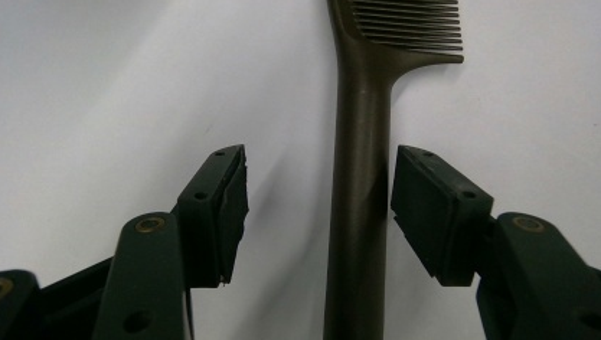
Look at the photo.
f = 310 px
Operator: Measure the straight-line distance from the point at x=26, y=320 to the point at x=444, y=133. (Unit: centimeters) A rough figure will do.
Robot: Close to 13 cm.
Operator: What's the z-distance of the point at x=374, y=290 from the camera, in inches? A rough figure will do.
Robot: 4 in, roughly.
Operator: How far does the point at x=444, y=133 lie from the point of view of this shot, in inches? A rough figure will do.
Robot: I'd estimate 5 in.
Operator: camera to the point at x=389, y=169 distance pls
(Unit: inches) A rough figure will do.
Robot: The point at x=389, y=169 sits about 4 in away.
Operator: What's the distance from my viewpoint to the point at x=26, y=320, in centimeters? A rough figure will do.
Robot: 5 cm from the camera.
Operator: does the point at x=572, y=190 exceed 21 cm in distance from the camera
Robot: No.
